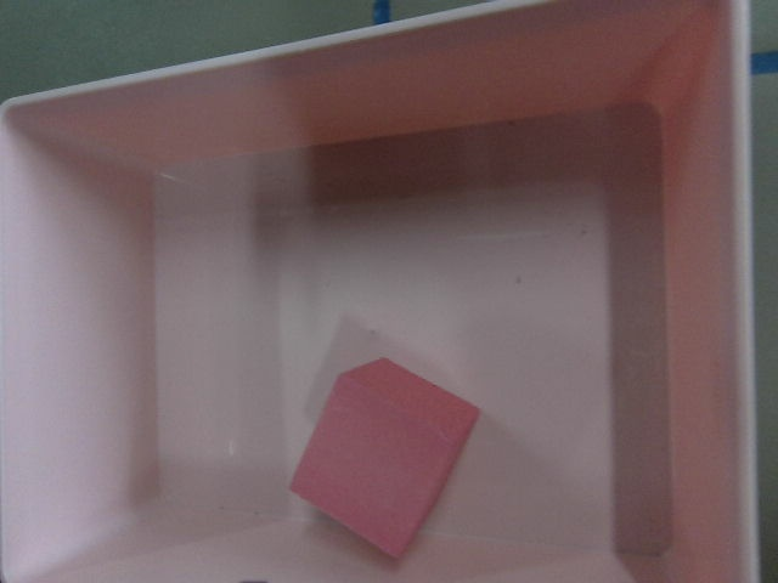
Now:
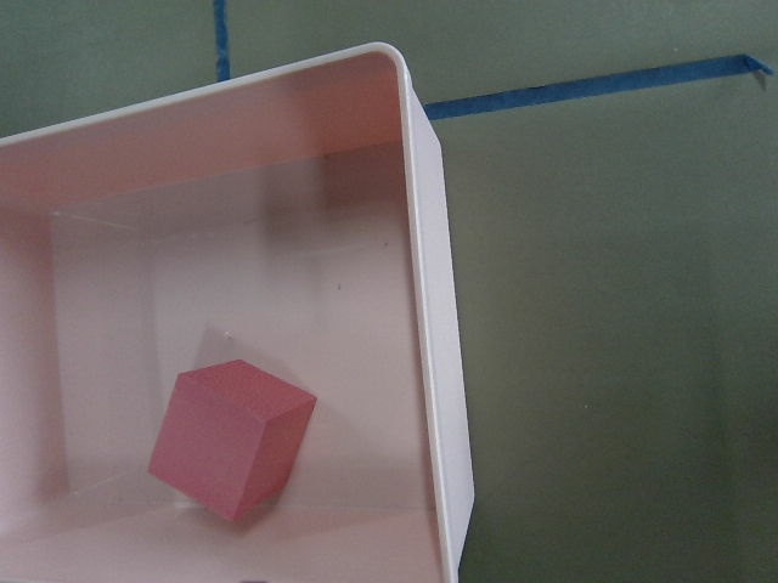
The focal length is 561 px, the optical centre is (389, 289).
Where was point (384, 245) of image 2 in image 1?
[582, 233]
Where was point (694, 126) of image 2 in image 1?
out of view
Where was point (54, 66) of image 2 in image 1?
out of view
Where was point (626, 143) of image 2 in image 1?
out of view
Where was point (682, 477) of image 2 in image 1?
out of view
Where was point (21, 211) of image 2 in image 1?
[125, 168]
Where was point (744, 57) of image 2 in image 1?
out of view
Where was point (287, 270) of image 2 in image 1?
[451, 256]
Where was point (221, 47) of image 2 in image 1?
out of view
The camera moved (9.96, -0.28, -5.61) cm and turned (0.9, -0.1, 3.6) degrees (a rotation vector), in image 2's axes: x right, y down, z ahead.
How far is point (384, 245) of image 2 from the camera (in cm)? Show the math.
Same point in image 1: (582, 233)
Lens distortion: small
Corrected for the turn = (582, 233) rotated by (-0.9, 0.1, -3.6) degrees = (579, 230)
Parallax in x = 579 − 384 = 195 px
Pixels from centre = 579 − 389 = 190 px
Depth = (focal length × move right − pixels from centre × move ahead) / parallax = (561 × 9.96 − 190 × (-5.61)) / 195 = (5587.56 − (-1065.9)) / 195 = 6653.46 / 195 = 34.1 cm
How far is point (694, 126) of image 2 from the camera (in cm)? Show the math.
Same point in image 1: out of view, so can't triangulate
Depth ≈ 29.5 cm
